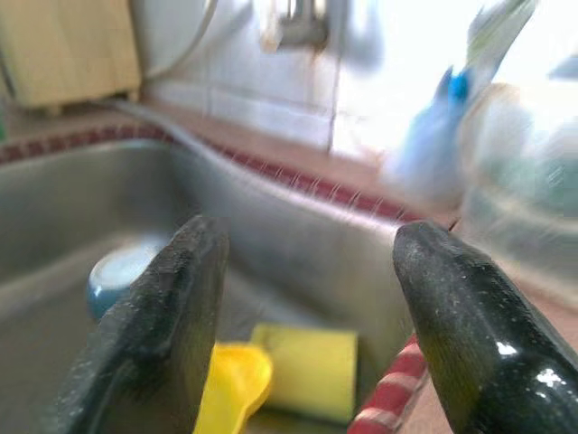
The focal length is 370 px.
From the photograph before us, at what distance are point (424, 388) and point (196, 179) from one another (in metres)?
0.314

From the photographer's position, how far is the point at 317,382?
284 millimetres

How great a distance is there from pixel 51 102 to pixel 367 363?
44.9 cm

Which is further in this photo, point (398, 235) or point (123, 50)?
point (123, 50)

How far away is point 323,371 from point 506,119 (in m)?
0.223

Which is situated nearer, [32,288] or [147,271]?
[147,271]

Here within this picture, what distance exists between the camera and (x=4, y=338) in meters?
0.346

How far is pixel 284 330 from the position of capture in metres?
0.333

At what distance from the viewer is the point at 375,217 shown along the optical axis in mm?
264

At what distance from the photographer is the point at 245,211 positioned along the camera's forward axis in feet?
1.174

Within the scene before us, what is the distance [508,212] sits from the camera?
0.584 ft

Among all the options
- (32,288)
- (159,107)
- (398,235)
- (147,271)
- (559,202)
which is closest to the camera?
(147,271)

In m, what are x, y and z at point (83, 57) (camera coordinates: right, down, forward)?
(-0.251, -0.189, 0.441)

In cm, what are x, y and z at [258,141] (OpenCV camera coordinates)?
(-3.3, -7.8, 39.9)

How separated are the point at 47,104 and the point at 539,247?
50.0 cm

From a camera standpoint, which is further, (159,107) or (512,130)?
(159,107)

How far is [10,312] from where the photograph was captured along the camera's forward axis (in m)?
0.371

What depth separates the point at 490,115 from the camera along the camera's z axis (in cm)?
18.1

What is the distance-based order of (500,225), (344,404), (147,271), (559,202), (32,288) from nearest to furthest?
(147,271) < (559,202) < (500,225) < (344,404) < (32,288)

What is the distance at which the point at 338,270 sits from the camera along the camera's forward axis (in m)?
0.302

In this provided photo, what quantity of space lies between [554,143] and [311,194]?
0.173m

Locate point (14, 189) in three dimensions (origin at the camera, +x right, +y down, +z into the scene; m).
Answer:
(-0.279, -0.023, 0.367)

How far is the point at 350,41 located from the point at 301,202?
15.8 cm
